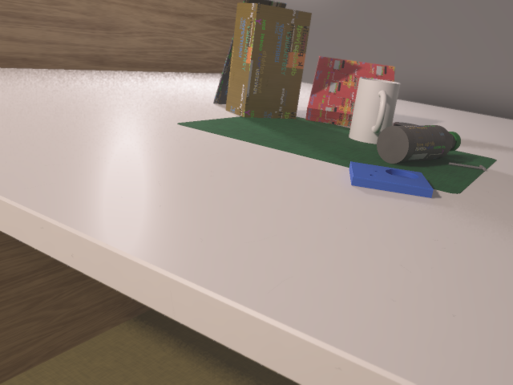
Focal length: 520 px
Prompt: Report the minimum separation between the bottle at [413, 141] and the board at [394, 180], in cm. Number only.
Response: 6.2

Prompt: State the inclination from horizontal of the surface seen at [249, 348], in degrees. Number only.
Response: 90

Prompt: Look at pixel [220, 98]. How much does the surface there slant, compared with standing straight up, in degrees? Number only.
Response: 20

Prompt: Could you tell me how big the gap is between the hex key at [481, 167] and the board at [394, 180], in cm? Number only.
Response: 14.3

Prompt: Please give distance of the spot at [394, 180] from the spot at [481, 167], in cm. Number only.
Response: 24.5

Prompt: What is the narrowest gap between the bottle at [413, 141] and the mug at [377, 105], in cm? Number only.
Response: 5.1

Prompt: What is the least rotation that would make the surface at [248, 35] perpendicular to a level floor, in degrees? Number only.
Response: 0

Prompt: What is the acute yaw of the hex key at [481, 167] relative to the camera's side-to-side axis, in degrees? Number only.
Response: 7

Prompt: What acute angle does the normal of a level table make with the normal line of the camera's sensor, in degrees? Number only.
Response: 73

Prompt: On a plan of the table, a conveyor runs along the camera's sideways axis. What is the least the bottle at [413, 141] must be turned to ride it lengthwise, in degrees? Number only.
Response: 41

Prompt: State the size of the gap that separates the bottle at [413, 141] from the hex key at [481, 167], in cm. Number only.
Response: 1.4

